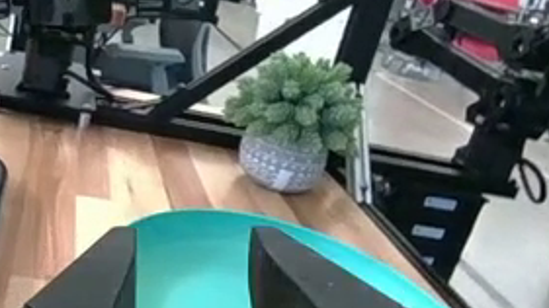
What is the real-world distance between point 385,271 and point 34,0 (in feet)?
1.21

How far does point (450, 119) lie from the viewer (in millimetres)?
4971

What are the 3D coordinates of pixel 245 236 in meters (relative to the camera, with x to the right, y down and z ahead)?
(-0.026, 0.068, 0.529)

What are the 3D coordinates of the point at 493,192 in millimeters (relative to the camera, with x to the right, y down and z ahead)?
(293, 52, 949)

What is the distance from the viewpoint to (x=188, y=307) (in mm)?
437

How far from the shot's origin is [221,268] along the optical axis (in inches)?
19.58

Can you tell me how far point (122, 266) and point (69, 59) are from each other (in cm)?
67.4

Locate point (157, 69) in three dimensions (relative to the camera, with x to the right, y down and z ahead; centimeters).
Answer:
(-37.3, -27.0, 197.7)

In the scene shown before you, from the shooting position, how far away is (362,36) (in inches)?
31.51

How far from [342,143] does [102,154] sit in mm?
252

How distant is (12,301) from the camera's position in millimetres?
383

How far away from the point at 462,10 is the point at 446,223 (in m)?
0.32

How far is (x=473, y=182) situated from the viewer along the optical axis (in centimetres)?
92.3

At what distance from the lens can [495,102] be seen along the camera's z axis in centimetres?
92.7

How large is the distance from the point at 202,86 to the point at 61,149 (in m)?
0.20

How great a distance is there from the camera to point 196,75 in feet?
6.95

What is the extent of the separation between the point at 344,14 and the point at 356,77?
0.08 meters

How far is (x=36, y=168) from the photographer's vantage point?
0.58m
